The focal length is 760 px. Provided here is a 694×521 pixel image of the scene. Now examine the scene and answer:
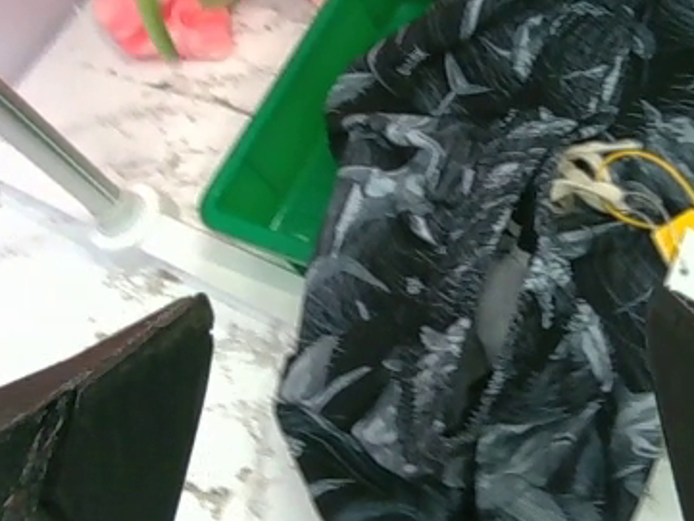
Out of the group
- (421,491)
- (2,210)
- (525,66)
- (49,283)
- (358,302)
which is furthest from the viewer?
(2,210)

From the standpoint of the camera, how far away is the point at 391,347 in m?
0.35

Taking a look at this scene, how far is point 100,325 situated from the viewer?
540mm

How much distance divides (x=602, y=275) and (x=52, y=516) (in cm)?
31.7

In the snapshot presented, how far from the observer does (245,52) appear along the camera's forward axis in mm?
611

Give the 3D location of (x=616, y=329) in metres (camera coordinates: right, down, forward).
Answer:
(0.127, 0.033, 0.346)

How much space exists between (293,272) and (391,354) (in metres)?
0.15

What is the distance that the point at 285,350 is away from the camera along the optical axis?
0.48m

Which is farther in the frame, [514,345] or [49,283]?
[49,283]

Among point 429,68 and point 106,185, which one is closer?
point 429,68

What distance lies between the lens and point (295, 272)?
0.48 m

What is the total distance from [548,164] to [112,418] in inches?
11.87

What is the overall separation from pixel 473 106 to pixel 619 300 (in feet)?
0.52

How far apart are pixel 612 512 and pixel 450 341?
0.10m

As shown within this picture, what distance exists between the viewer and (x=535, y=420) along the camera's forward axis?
34.4cm

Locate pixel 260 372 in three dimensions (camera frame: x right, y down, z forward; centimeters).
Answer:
(-5.2, 6.8, 47.9)

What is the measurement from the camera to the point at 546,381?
336 millimetres

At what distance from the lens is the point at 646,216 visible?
14.95 inches

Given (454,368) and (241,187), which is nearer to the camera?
(454,368)

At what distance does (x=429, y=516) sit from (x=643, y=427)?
103 millimetres

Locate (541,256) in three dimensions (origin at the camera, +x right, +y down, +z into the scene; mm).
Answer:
(84, -2, 317)

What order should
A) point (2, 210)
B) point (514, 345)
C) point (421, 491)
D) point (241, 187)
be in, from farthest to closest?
point (2, 210) → point (241, 187) → point (421, 491) → point (514, 345)

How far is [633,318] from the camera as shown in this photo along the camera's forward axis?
345 mm
